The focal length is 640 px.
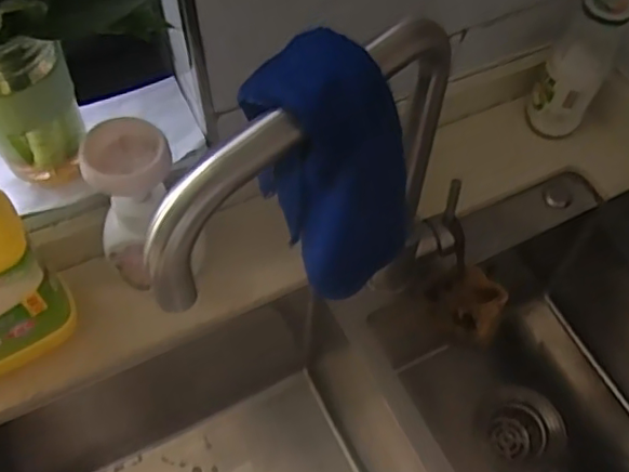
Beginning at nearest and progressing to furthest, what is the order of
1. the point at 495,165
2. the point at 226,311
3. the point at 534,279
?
the point at 226,311 → the point at 495,165 → the point at 534,279

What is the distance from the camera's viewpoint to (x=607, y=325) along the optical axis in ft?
2.47

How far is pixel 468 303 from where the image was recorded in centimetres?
60.4

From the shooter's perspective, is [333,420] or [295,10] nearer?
[295,10]

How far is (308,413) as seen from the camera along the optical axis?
762 mm

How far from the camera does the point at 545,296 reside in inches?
32.92

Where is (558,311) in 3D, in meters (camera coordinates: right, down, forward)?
(0.321, 0.099, 0.825)

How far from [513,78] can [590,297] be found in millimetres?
278

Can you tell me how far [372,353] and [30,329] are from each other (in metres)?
0.29

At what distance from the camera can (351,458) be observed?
73.1cm

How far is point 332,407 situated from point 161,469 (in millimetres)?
209

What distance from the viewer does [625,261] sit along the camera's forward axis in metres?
0.67

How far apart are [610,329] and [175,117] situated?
553mm

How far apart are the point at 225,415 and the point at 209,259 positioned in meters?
0.27

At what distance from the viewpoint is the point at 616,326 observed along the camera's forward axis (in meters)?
0.74

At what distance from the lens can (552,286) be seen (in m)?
0.82

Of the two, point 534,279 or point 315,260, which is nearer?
point 315,260

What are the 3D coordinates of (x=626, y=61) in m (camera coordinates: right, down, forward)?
(0.338, -0.189, 0.689)

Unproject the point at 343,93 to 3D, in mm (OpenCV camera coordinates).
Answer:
(14, -67, 304)

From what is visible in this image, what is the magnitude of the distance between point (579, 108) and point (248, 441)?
1.735 feet

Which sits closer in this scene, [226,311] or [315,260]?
[315,260]

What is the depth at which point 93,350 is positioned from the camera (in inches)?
23.37

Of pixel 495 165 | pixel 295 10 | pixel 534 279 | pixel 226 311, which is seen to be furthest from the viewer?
pixel 534 279
